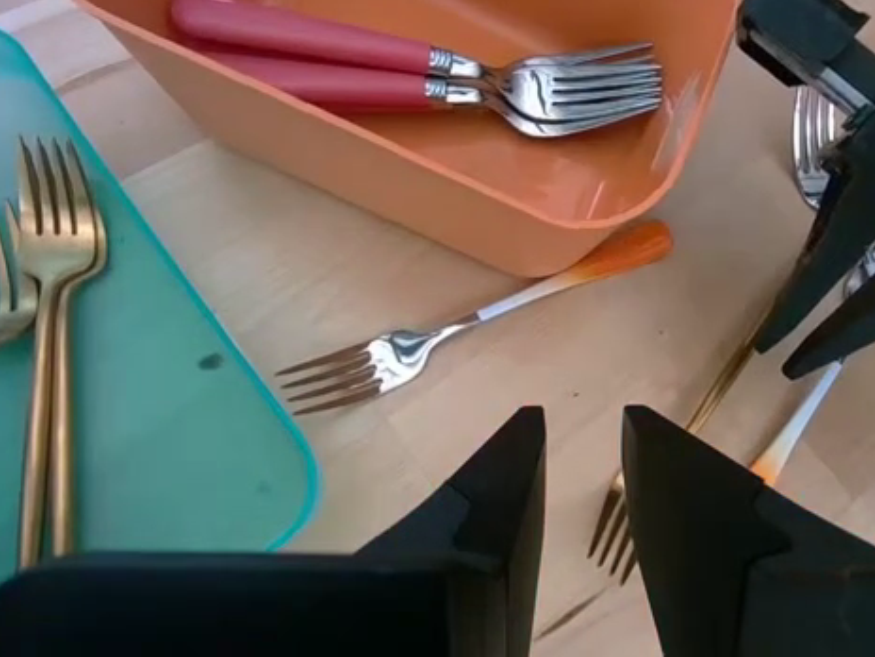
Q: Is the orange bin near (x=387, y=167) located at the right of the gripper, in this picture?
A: no
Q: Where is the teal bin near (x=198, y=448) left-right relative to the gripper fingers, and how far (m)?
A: My estimate is 0.128 metres left.
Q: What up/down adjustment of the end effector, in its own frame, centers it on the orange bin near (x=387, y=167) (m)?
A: Shift 0.036 metres up.
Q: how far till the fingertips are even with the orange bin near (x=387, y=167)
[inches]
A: The orange bin near (x=387, y=167): 3.8 inches.
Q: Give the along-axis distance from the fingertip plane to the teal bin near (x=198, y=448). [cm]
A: Something like 9.3 centimetres.
